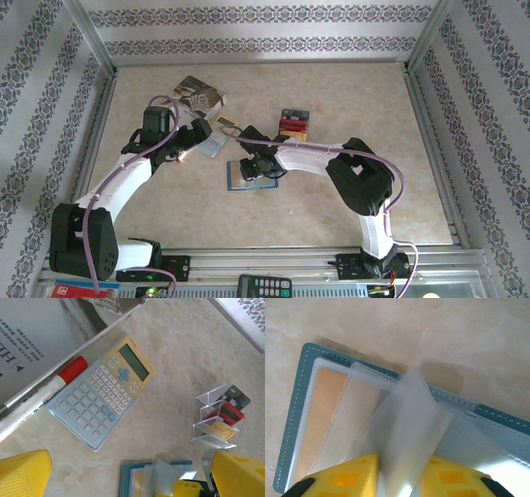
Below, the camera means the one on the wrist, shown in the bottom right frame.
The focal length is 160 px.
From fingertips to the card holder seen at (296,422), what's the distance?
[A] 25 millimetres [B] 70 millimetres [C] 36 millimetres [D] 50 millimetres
B

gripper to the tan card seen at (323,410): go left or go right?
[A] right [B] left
B

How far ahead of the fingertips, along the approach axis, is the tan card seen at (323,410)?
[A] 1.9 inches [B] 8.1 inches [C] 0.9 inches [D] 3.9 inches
C

